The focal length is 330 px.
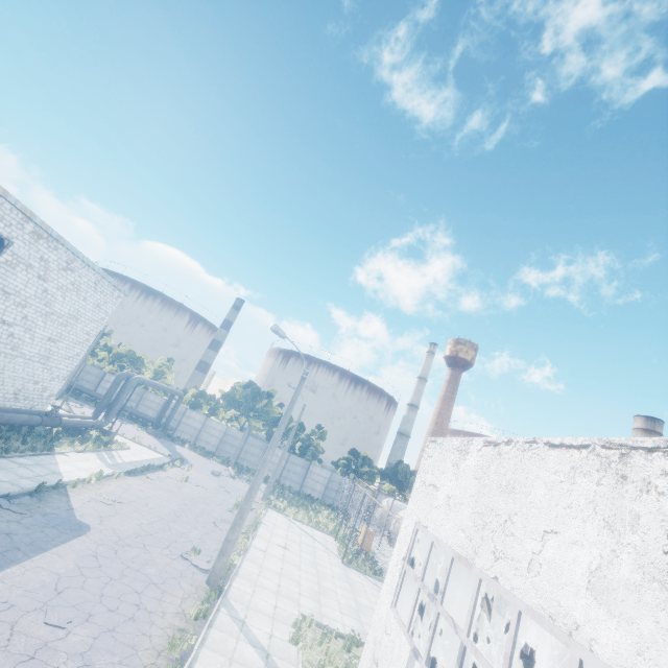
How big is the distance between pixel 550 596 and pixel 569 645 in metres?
0.59

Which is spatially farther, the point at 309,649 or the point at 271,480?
the point at 271,480

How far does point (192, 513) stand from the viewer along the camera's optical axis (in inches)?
749

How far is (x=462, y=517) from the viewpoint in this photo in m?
8.25

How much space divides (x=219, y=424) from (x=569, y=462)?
140 ft

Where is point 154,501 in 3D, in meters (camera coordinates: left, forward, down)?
(9.81, 18.30, 9.18)

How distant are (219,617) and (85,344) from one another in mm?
24300

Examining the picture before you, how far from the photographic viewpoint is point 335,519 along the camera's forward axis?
3306 cm

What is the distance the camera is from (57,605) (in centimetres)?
857

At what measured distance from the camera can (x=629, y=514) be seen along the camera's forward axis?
445 centimetres

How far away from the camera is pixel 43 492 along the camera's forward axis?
14016 mm

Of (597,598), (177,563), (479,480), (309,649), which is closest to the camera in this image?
(597,598)

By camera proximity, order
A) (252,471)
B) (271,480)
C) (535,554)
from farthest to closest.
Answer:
(252,471)
(271,480)
(535,554)

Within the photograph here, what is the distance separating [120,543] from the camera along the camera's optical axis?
12711 millimetres

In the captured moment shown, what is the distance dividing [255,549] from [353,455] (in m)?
29.7

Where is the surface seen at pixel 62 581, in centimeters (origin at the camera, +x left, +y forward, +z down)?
(770, 945, 702)

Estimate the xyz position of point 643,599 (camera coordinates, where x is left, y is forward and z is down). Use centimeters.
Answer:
(-362, 391, 311)

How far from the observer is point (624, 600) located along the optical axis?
4.09 metres

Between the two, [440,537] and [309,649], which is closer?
[440,537]

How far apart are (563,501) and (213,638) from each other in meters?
10.5

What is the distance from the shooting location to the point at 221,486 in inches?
1081

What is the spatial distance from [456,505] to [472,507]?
803mm

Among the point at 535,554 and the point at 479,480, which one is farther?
the point at 479,480
